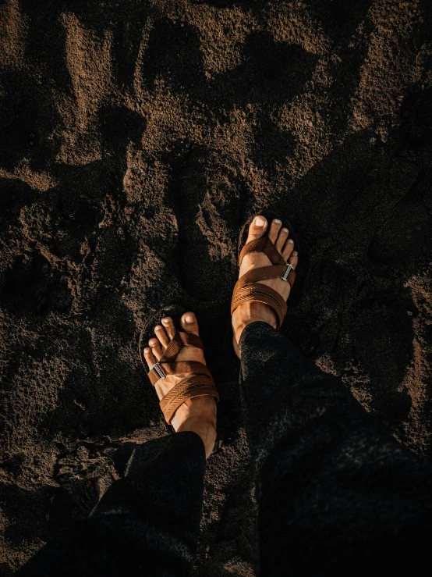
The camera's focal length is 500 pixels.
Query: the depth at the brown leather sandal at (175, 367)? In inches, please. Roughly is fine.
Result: 32in or so.
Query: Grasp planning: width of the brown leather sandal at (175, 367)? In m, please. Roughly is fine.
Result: Approximately 0.10m.
